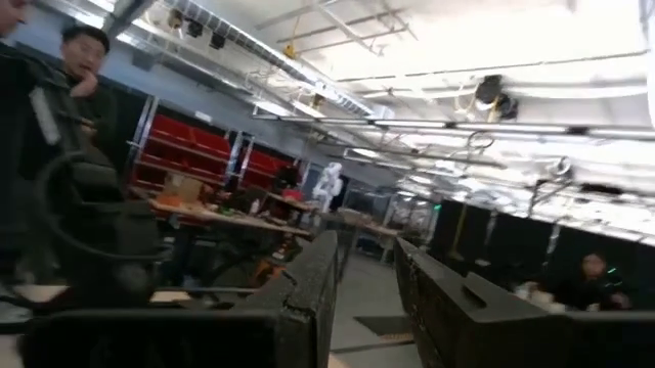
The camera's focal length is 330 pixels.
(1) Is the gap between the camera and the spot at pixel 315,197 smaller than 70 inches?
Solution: Nope.
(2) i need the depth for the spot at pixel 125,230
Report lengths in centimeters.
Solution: 40.6 centimeters.
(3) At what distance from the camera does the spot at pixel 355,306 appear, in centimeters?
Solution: 373.3 centimeters.
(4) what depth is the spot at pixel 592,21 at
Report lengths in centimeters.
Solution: 239.6 centimeters.
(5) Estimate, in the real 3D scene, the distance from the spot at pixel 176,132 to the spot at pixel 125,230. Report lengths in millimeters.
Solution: 4008 millimeters.
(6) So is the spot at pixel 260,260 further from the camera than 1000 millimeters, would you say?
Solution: Yep.
